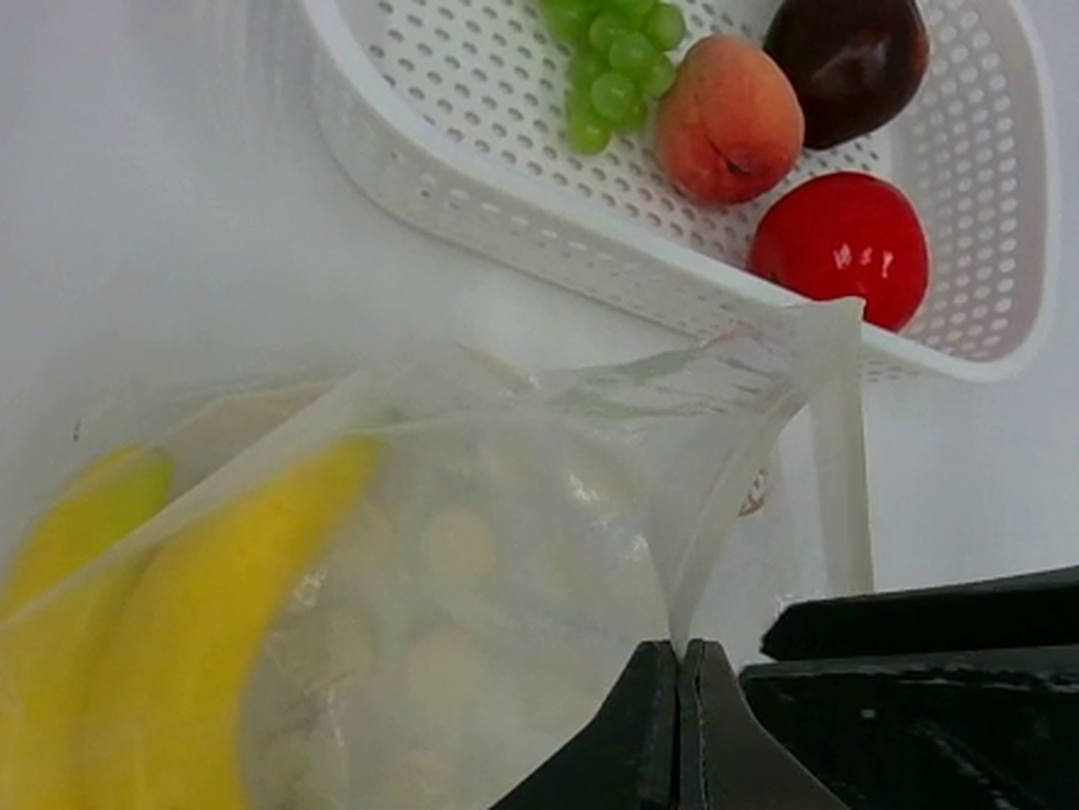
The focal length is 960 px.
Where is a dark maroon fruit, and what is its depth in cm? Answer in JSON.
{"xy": [847, 35], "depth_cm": 43.0}
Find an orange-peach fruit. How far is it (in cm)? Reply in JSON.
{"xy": [727, 126], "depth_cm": 39.6}
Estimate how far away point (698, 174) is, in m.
0.413
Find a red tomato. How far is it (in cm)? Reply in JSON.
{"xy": [842, 236], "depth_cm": 40.7}
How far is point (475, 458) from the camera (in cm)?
33.9
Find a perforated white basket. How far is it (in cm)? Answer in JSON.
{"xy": [441, 79], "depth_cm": 38.7}
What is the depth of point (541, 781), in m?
0.091
